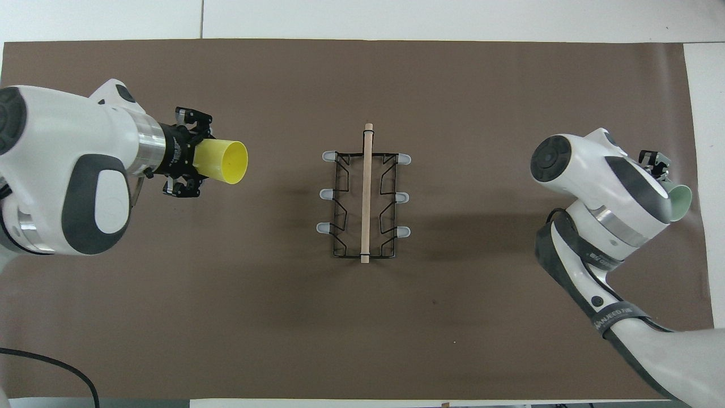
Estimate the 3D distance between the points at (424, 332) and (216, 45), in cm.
79.4
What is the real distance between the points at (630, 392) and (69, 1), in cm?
153.5
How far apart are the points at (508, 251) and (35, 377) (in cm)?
103.7
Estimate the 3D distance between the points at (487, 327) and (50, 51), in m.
1.180
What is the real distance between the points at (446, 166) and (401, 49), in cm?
29.3
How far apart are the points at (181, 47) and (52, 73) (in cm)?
30.2
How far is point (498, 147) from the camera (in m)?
0.876
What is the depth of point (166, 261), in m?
0.840
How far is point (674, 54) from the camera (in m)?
0.896
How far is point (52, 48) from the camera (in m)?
0.913
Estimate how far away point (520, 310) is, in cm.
83.5
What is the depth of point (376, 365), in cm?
81.8
